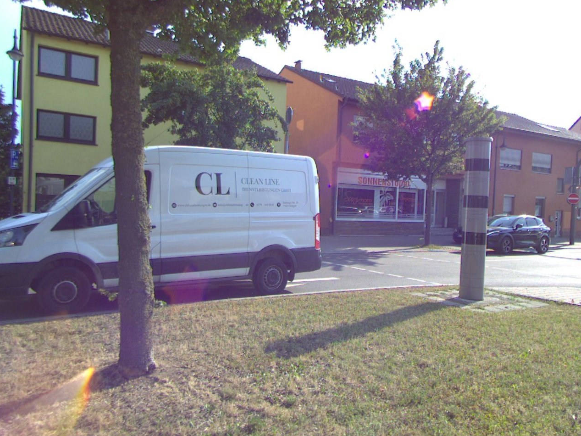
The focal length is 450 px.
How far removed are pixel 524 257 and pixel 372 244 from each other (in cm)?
558

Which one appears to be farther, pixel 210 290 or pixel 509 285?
pixel 509 285

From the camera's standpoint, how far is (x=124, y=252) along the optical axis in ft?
11.1

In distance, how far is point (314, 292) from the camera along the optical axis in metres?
7.47

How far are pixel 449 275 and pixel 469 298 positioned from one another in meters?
3.17

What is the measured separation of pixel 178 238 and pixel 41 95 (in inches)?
497

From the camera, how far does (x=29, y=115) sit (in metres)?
15.9

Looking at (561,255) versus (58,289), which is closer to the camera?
(58,289)

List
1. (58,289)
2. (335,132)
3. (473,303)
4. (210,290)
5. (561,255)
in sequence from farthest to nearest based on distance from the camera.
(335,132), (561,255), (210,290), (473,303), (58,289)

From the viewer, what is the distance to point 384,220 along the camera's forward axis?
25.4 metres

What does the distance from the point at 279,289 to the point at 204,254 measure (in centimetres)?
180

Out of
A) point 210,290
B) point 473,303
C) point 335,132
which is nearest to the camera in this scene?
point 473,303

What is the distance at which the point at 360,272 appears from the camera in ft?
35.4

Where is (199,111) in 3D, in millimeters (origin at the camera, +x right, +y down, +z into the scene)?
(-2808, -3140, 13802)

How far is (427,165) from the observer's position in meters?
20.5

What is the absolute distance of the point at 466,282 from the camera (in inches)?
305

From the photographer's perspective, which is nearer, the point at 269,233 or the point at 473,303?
the point at 473,303

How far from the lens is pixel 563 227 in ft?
112

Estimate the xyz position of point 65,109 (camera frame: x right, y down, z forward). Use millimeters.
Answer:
(-8330, -3851, 16649)

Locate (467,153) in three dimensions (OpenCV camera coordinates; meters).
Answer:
(3.00, -1.05, 7.67)

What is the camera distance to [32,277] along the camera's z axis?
19.6 feet

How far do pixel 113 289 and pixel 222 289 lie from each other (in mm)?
2140

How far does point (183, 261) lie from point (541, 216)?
3265cm
